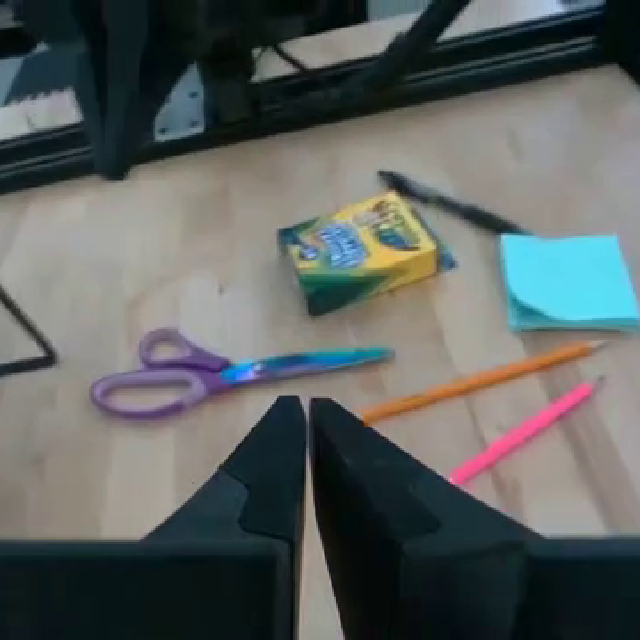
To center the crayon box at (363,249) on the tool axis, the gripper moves 2.6 inches to the right and 1.4 inches down.
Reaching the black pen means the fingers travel 4.4 inches to the right, 0.1 inches up and 15.8 inches forward.
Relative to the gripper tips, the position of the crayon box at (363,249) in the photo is higher.
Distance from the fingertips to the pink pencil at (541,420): 11.0 inches.
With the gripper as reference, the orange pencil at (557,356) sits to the right.
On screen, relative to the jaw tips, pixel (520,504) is lower.
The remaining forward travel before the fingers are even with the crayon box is 12.3 inches.
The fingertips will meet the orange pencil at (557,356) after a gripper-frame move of 7.1 inches to the right, 3.4 inches down and 9.3 inches forward.
